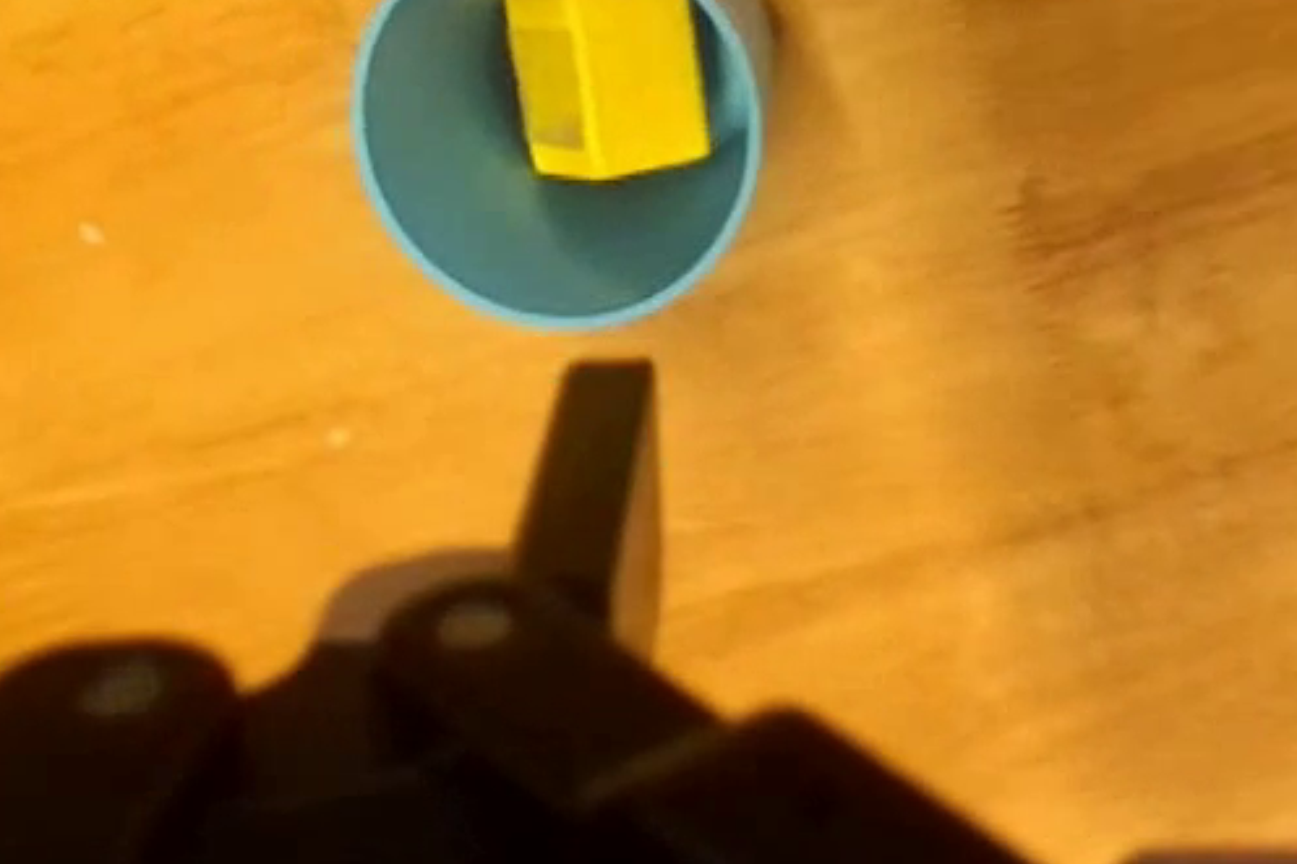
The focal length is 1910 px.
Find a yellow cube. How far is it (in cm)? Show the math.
Position in the image: (619, 82)
Edge pixels: (518, 89), (699, 66)
Size in the image = sqrt((699 - 518)**2 + (89 - 66)**2) = 182 px
Real size ~ 4.1 cm
Distance = focal length * real size / size in the image = 1910 * 4.1 / 182 = 43.0 cm
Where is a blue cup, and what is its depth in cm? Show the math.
Position in the image: (444, 186)
Edge pixels: (350, 108), (762, 136)
Size in the image = sqrt((762 - 350)**2 + (136 - 108)**2) = 413 px
Real size ~ 8.9 cm
Distance = focal length * real size / size in the image = 1910 * 8.9 / 413 = 41.2 cm
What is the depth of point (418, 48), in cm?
40.7
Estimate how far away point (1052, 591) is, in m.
0.456
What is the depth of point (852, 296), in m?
0.442
